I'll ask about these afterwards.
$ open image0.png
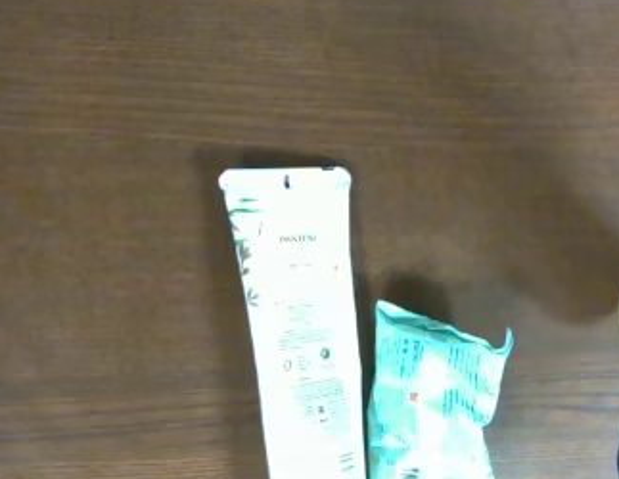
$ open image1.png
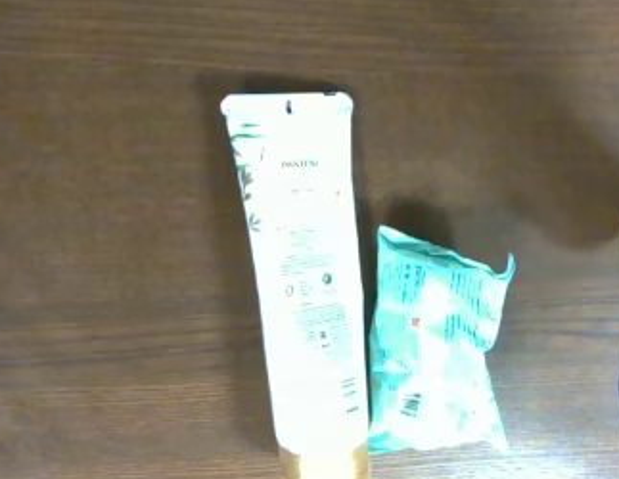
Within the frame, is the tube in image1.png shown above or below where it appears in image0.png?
above
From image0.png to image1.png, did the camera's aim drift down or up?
down
